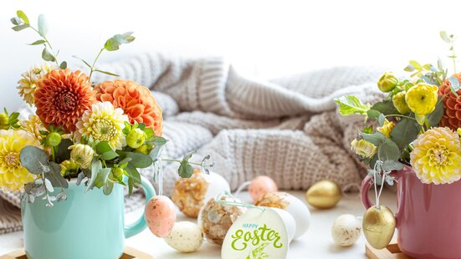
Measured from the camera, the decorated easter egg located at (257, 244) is 83.7 cm away.
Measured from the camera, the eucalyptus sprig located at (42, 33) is 78.0 cm away.
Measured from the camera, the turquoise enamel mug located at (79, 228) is 80.6 cm away.
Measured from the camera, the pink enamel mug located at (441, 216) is 82.1 cm away.
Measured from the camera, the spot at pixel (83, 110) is 77.2 cm away.
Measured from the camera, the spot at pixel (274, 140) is 113.2 cm away.
